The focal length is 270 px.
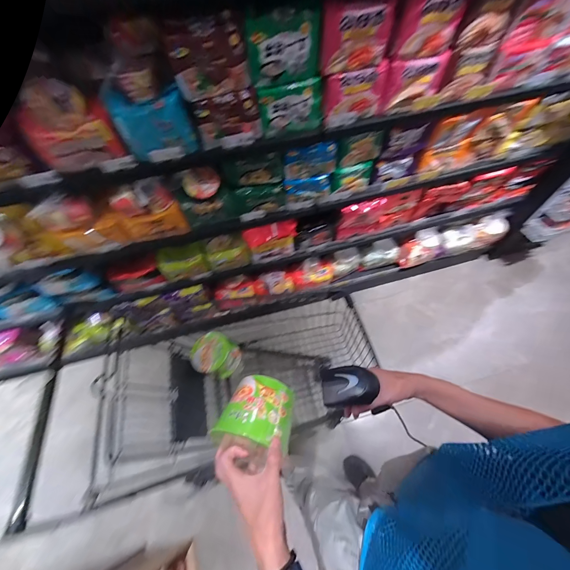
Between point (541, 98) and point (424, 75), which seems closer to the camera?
point (424, 75)

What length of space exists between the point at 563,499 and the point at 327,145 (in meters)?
0.882

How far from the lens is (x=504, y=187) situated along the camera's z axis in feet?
4.146

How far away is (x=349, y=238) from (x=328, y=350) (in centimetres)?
54.4

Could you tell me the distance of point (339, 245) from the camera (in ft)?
4.344

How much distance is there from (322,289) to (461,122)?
944 mm

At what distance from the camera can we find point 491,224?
4.815 feet

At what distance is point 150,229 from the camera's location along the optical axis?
95.1 cm

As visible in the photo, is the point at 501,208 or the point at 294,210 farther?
the point at 501,208

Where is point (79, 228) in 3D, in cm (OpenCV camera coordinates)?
(-66.1, -18.3, 86.0)

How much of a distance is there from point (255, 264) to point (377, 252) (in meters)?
0.686

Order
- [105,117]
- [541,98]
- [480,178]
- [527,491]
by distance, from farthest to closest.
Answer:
[480,178] > [541,98] > [105,117] > [527,491]

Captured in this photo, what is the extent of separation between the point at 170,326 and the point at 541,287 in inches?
85.64

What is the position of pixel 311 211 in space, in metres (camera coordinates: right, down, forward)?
(0.108, -0.294, 1.075)

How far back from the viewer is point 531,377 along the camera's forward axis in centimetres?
128.2

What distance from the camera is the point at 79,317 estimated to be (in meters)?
1.272

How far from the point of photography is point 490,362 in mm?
1372

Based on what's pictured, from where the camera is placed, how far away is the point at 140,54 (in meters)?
0.642

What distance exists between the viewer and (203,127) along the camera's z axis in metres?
0.744

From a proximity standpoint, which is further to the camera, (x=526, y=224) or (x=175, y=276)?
(x=526, y=224)

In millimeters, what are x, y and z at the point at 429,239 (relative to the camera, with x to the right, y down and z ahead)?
(780, -244, 1440)

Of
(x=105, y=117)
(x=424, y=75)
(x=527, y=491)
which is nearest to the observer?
(x=527, y=491)

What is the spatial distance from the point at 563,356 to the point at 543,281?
0.496 meters
